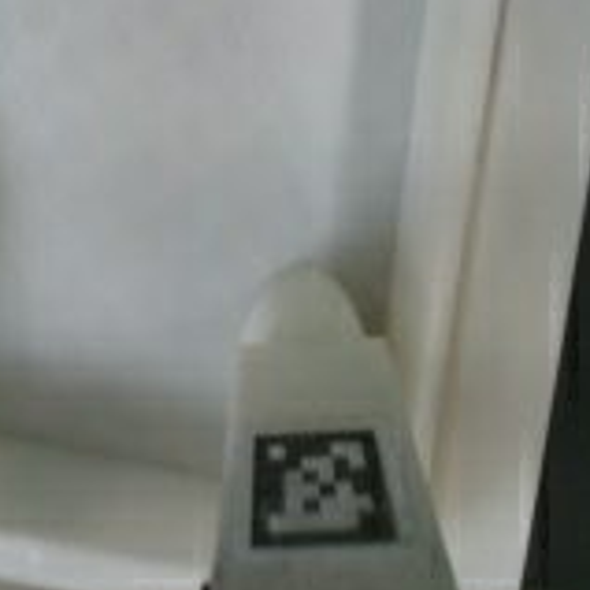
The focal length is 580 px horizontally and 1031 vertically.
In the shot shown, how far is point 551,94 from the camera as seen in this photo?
11.0 centimetres

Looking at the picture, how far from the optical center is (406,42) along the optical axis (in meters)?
0.13

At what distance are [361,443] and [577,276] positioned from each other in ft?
0.28

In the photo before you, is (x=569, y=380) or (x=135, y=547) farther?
(x=569, y=380)

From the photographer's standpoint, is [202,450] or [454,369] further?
[202,450]

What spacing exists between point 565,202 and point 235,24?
7.0 centimetres

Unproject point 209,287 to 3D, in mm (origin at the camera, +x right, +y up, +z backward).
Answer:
(-20, 1, -136)

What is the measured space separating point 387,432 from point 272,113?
0.199 ft

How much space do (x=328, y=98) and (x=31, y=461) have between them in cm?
8.4

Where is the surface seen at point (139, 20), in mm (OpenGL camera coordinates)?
(-33, 33, -126)

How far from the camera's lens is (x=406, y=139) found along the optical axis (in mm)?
134

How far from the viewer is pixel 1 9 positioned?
0.406 ft

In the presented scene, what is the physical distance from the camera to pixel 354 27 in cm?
12.9

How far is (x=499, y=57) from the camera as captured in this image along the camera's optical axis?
0.356 feet

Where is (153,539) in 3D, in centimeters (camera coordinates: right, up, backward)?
(-3.1, -3.0, -12.6)

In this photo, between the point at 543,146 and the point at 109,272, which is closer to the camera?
the point at 543,146

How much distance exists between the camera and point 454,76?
110 mm

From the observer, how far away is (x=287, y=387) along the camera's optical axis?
9.0cm

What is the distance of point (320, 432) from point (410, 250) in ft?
0.17

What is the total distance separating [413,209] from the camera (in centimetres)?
12.7

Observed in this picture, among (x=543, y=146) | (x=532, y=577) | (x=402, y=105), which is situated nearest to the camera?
(x=543, y=146)

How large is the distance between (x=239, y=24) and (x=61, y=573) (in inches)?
2.95

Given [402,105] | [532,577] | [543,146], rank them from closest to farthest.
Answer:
[543,146]
[402,105]
[532,577]
